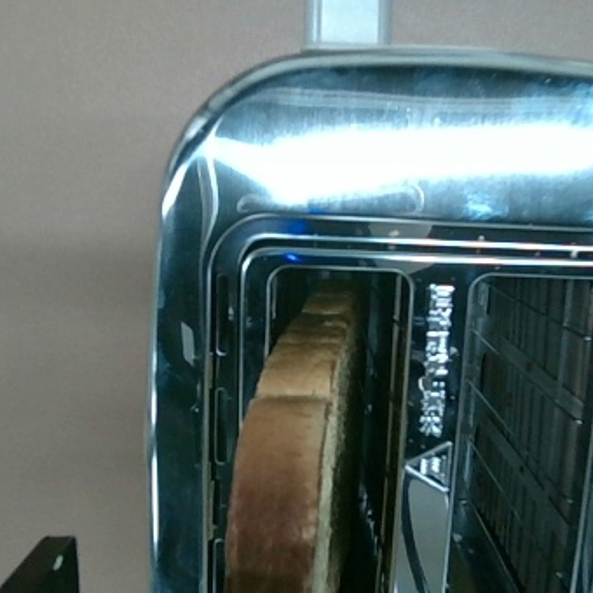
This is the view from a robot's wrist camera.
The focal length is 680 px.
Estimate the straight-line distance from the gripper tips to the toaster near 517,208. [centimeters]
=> about 10.6 cm
